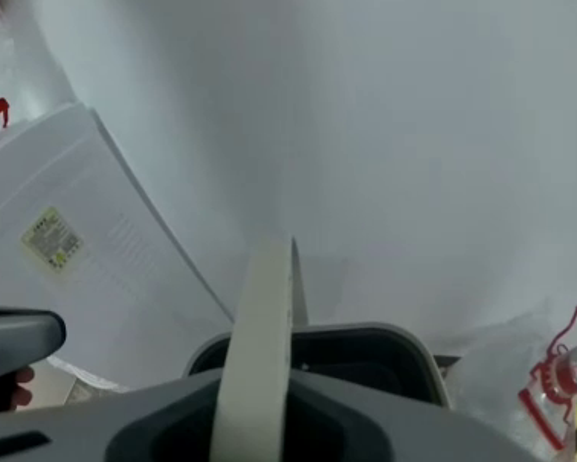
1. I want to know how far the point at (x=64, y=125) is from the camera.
roughly 8 in
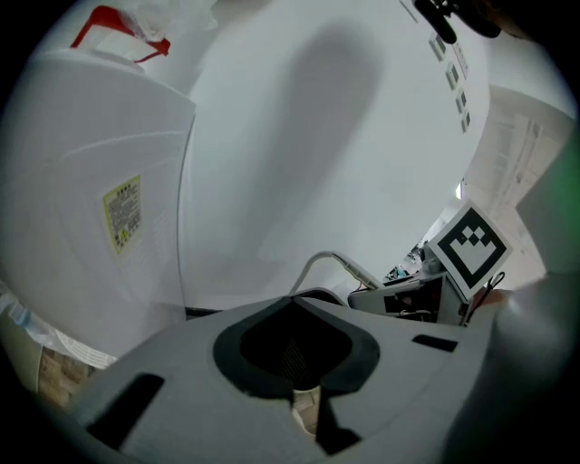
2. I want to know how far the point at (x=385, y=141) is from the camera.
roughly 11 in
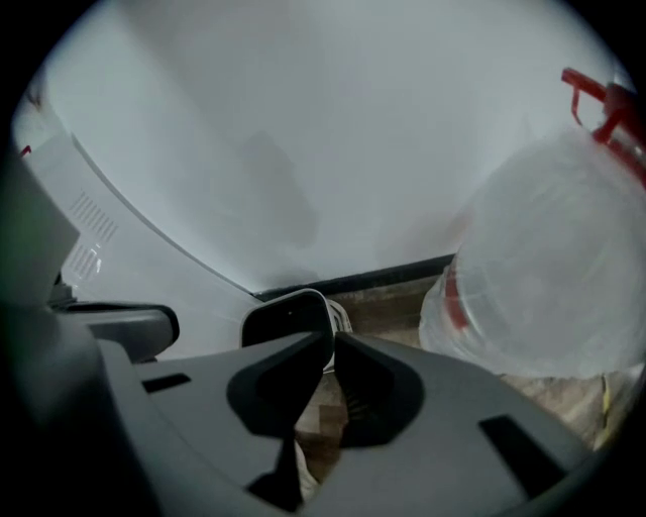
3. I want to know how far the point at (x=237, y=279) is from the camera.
roughly 18 in
